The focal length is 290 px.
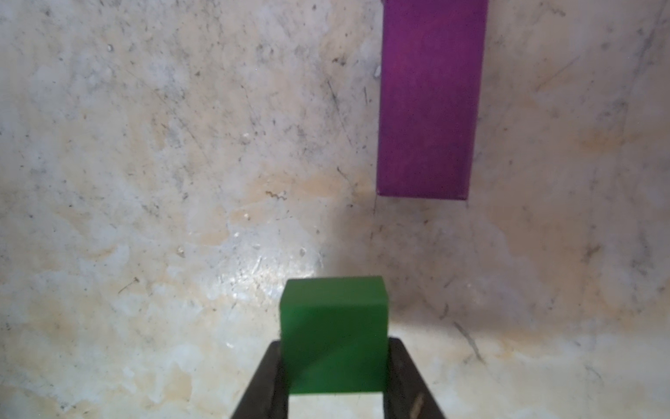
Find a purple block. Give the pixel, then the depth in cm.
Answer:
[429,86], 8.8 cm

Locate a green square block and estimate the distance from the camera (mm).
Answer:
(333, 329), 86 mm

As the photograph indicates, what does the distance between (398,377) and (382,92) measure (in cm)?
7.6

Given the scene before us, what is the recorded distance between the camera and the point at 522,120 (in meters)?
0.100

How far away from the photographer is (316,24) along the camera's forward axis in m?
0.103

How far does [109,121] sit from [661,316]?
0.737 ft

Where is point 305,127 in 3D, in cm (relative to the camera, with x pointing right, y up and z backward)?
(-1.1, 3.0, -11.1)

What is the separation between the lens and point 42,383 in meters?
0.160

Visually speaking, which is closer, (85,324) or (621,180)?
(621,180)

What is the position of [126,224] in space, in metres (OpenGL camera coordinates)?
(-0.094, -0.006, -0.131)

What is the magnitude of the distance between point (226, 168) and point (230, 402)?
0.347ft

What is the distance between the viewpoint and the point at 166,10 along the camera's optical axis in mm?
109

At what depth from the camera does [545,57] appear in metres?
0.095

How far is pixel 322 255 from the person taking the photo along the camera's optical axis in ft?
0.396

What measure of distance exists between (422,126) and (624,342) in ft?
0.353

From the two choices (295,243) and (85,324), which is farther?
(85,324)

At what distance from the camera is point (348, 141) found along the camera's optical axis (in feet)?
0.361

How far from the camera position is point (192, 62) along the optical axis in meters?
0.112

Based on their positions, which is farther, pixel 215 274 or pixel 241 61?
pixel 215 274
